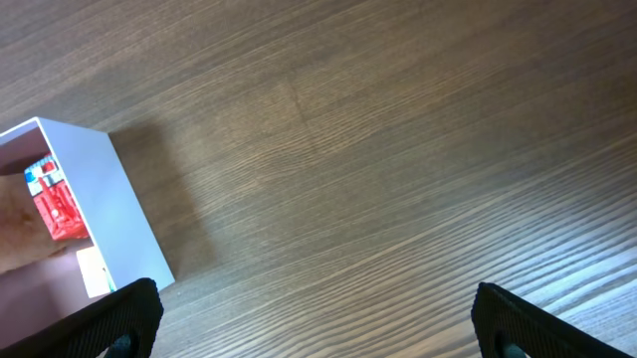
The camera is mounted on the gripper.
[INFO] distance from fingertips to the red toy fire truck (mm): 325
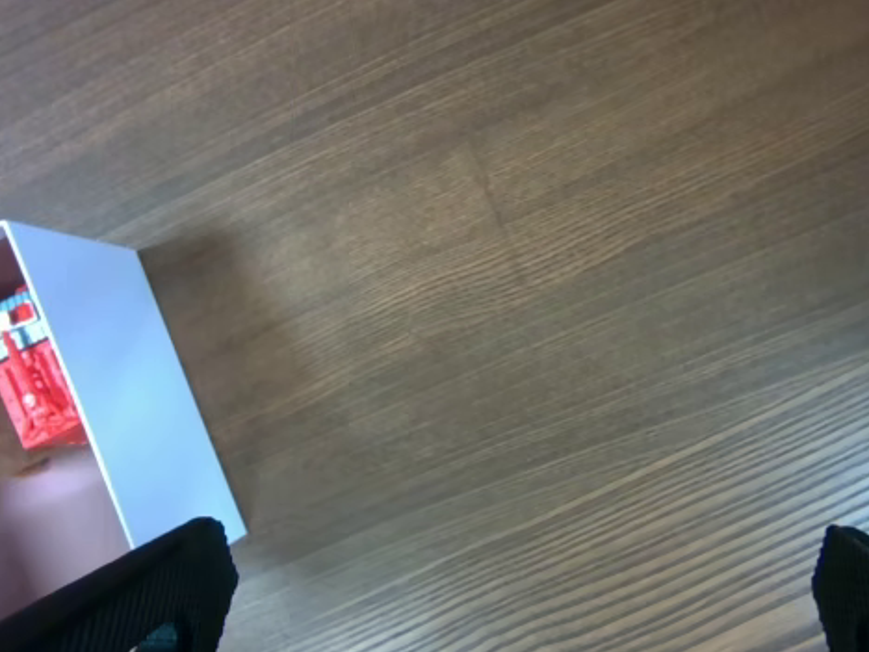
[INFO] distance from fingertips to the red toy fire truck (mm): 330
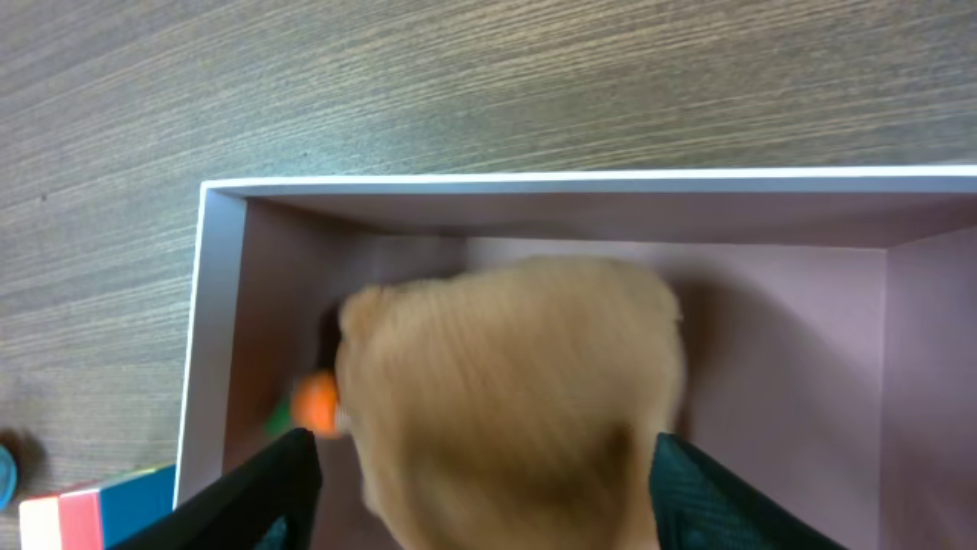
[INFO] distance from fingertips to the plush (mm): 27
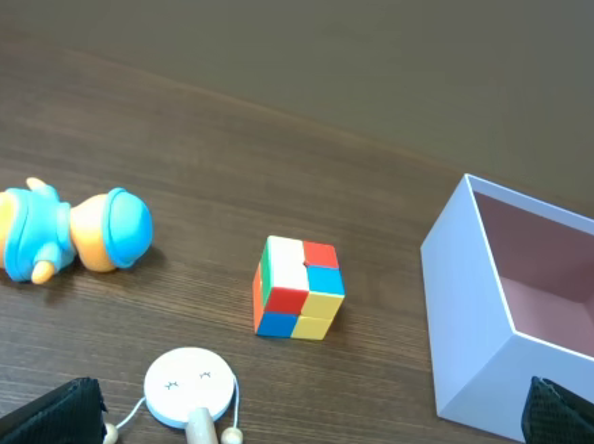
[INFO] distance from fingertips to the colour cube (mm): 185
